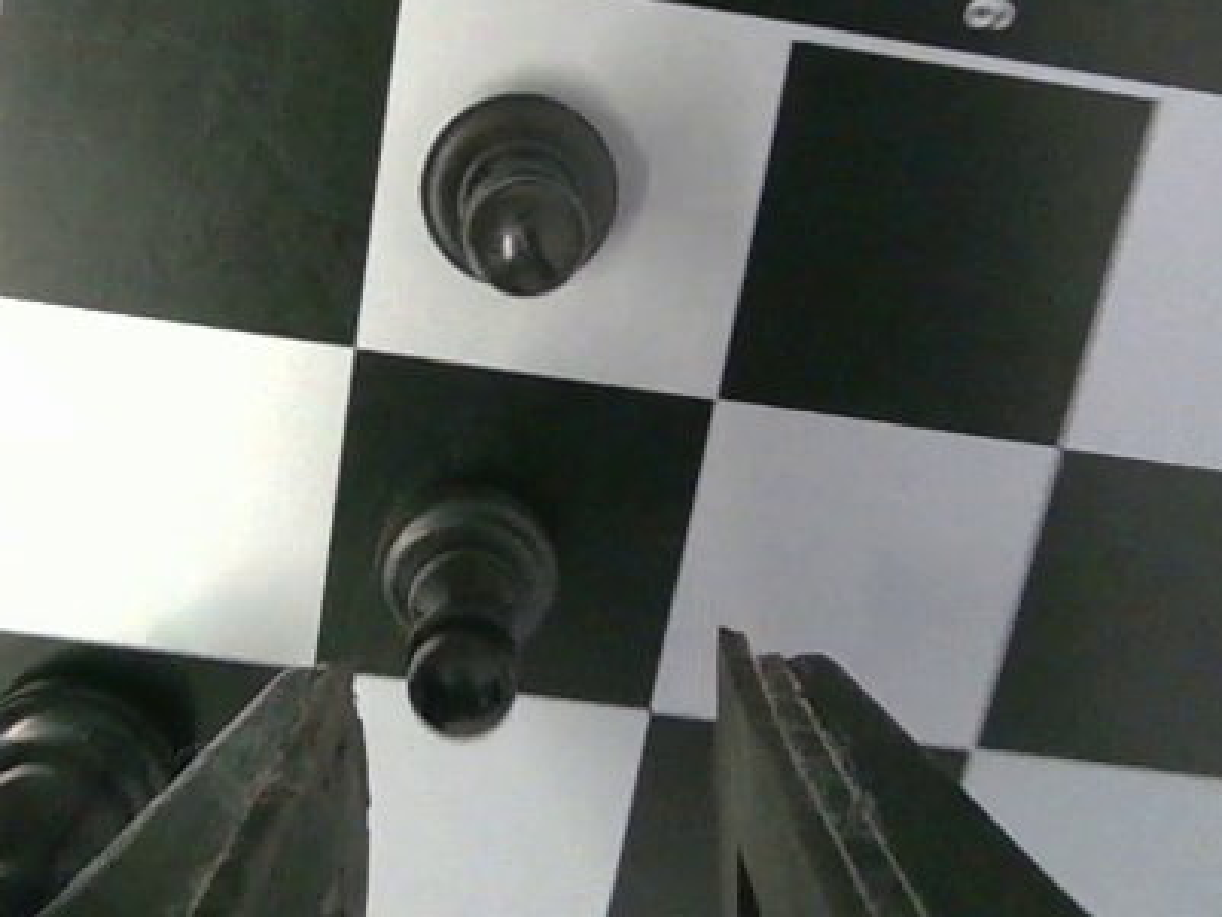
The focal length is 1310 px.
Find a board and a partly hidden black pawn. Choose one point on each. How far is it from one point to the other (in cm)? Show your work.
Board: at (1177, 351), depth ~ 11.5 cm
Partly hidden black pawn: at (467, 555), depth ~ 11.0 cm
Difference across the image ~ 6.4 cm
Depth difference = 11.5 - 11.0 = 0.5 cm
Total distance = sqrt(difference across the image**2 + depth difference**2) = sqrt(6.4**2 + 0.5**2) = 6.4 cm
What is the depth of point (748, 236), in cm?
11.0
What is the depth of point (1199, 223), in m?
0.111
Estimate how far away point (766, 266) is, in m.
0.111
